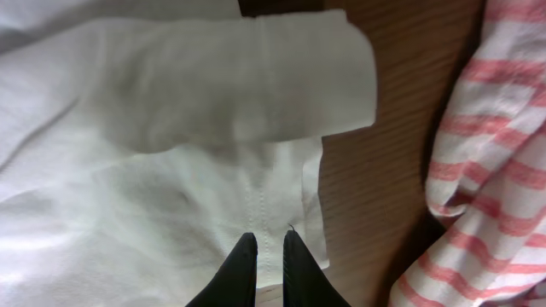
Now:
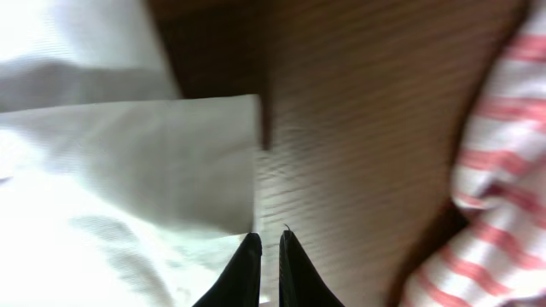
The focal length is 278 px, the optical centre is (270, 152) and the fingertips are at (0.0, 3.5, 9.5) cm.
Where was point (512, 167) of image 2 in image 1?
[477, 177]
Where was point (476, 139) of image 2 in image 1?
[443, 153]
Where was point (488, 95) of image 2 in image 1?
[450, 112]
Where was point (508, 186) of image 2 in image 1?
[474, 194]
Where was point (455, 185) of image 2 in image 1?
[428, 196]
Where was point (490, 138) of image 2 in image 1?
[456, 152]
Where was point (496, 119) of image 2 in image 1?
[459, 135]
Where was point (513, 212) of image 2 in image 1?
[480, 219]
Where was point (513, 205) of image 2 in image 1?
[480, 212]
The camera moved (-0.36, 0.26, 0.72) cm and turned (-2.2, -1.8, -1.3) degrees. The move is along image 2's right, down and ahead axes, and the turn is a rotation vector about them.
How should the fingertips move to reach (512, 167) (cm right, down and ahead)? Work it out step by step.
Same point in image 1: (477, 177)
Lens distortion: small
Without the rotation = (477, 177) rotated by (2.2, 1.8, 1.3) degrees = (490, 172)
Shift in x = 490 - 512 = -22 px
Pixels from centre = 490 - 270 = 220 px
Depth = (focal length * move right - pixels from centre * move ahead) / shift = (278 * (-0.36) - 220 * 0.72) / (-22) = (-100.08 - 158.4) / (-22) = -258.48 / (-22) = 11.7 cm
Right of the camera = (x - centre x) * depth / focal length = (512 - 270) * 11.7 / 278 = 10.2 cm
Down from the camera = (y - centre y) * depth / focal length = (167 - 152) * 11.7 / 278 = 0.6 cm
From the fingertips = (right, down, depth) - fingertips = (10.2, 0.6, 11.7) - (0.0, 3.5, 9.5) = (10.2, -2.9, 2.2) cm
Between the fingers? no
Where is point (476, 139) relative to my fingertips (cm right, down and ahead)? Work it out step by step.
Same point in image 1: (443, 153)
Lens distortion: small, but there's too little parallax to triangulate reliably
Depth by eye ≈ 10.8 cm
Right of the camera = (x - centre x) * depth / focal length = (476 - 270) * 10.8 / 278 = 8.0 cm
Down from the camera = (y - centre y) * depth / focal length = (139 - 152) * 10.8 / 278 = -0.5 cm
From the fingertips = (right, down, depth) - fingertips = (8.0, -0.5, 10.8) - (0.0, 3.5, 9.5) = (8.0, -4.0, 1.3) cm
Between the fingers? no
